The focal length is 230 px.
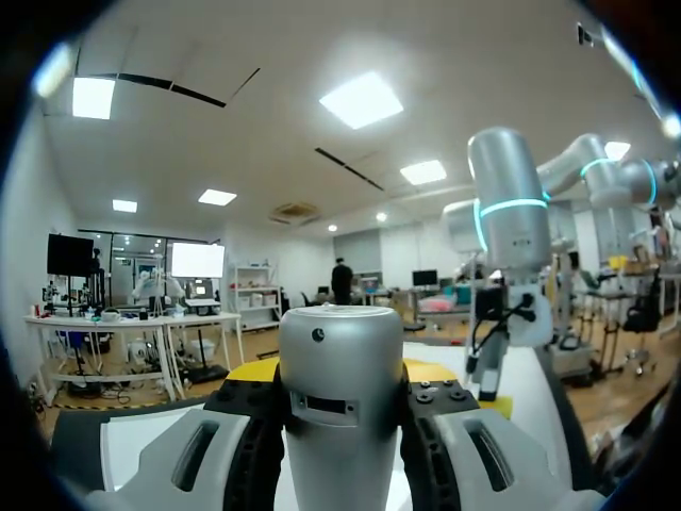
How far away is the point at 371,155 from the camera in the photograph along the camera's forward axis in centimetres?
275.4

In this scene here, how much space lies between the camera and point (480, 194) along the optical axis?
249 mm

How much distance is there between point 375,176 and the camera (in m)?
3.339

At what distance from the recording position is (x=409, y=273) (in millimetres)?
5502

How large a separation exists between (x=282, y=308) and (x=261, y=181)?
10.612ft

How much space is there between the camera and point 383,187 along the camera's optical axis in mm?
3782

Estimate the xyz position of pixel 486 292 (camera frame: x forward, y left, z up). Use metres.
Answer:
(0.242, -0.176, -0.036)

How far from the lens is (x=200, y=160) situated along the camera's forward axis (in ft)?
7.483

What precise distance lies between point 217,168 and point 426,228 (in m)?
4.659

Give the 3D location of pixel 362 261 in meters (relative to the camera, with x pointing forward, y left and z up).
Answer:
(6.143, -0.451, 0.055)

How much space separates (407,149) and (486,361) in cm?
292.2

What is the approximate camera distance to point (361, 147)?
8.377 ft

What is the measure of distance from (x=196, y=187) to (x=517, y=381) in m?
4.132

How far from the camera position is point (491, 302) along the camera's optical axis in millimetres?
231

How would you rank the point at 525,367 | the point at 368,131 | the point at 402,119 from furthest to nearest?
the point at 368,131, the point at 402,119, the point at 525,367

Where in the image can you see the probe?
[341,373]

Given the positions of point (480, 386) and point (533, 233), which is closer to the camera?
point (533, 233)

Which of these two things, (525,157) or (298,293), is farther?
(298,293)
